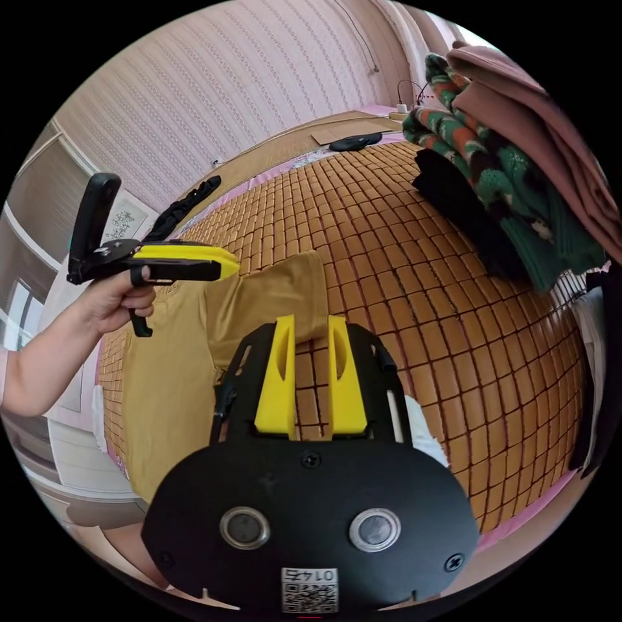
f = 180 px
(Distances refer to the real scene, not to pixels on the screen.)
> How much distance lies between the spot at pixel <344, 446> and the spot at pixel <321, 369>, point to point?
156mm.
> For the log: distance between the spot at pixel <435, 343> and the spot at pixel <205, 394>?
318mm.
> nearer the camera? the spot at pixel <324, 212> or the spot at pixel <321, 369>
The spot at pixel <321, 369>.
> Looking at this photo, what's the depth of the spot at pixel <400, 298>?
203mm.
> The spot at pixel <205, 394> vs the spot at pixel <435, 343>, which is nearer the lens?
The spot at pixel <435, 343>.
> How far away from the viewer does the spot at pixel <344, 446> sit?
47mm.
